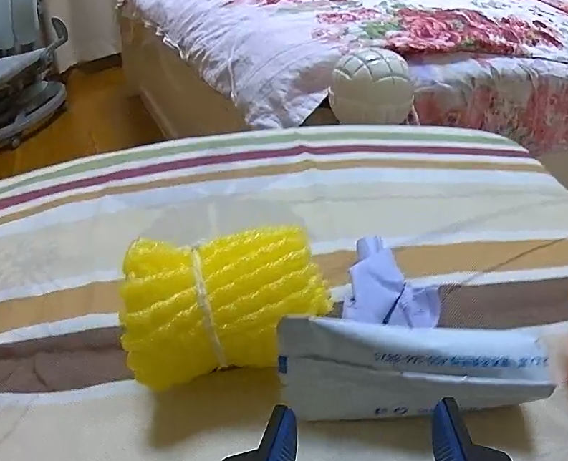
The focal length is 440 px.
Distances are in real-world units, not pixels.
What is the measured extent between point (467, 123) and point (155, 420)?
0.577 meters

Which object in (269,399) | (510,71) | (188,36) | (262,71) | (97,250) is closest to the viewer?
(269,399)

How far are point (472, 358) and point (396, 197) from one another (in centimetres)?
13.7

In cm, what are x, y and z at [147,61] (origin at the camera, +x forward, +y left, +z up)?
(156.4, 54.1, 66.5)

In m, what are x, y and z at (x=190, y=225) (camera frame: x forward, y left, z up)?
(0.233, 0.050, 0.004)

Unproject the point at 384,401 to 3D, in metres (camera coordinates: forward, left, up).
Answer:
(0.133, -0.032, -0.056)

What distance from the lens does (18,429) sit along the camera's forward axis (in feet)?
0.467

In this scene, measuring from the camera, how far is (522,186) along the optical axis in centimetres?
26.6

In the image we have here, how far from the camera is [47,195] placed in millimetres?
272

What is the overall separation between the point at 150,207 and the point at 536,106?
66.3 cm

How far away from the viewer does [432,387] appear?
126 millimetres

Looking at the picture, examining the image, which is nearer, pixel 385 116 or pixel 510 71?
pixel 385 116

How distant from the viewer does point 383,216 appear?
234 millimetres

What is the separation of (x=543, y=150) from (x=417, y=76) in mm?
397

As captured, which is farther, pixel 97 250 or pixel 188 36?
pixel 188 36

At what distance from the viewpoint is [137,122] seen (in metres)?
1.789

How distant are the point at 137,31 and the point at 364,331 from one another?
1776 millimetres

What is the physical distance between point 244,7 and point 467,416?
2.336 feet

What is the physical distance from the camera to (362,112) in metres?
0.440

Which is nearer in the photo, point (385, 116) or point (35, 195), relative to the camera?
point (35, 195)

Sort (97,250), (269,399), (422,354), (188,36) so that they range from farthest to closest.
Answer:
(188,36) → (97,250) → (269,399) → (422,354)

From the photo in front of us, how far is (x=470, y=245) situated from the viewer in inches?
8.46

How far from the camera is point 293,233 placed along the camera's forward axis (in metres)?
0.148
